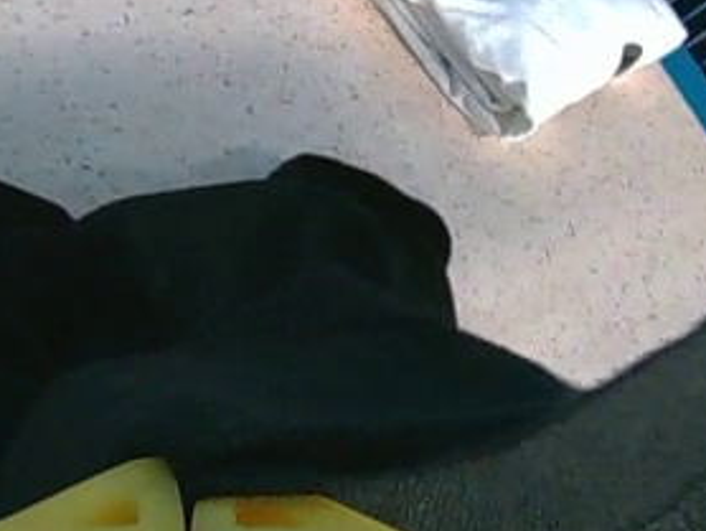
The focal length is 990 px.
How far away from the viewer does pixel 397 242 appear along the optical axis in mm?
457

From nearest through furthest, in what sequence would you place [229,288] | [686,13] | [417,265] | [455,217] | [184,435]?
[184,435] → [229,288] → [417,265] → [455,217] → [686,13]

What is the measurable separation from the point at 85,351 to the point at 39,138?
0.383 feet

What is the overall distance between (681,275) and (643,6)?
0.183m

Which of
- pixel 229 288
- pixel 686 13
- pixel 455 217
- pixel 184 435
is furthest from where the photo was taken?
pixel 686 13

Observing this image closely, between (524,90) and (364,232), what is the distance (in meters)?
0.191

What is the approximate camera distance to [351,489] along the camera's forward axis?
0.290 feet

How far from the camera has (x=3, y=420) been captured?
30.0 centimetres

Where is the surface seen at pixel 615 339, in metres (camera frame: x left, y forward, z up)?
(-0.138, 0.572, -0.038)

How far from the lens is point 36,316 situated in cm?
32.4

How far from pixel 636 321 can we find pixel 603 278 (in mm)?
29

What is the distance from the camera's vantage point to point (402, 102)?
1.821 ft

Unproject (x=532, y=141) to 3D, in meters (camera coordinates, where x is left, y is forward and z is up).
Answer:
(-0.104, 0.610, 0.075)

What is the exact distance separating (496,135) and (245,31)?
0.528ft

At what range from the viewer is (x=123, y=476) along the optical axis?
0.085 m

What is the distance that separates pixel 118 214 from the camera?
34.8 centimetres

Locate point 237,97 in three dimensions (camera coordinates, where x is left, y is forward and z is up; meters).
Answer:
(0.057, 0.481, 0.082)

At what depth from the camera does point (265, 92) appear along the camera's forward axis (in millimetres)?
494

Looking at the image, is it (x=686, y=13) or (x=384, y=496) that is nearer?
(x=384, y=496)

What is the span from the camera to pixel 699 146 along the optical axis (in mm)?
723

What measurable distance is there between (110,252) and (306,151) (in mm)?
171

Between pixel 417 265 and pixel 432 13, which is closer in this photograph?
pixel 417 265
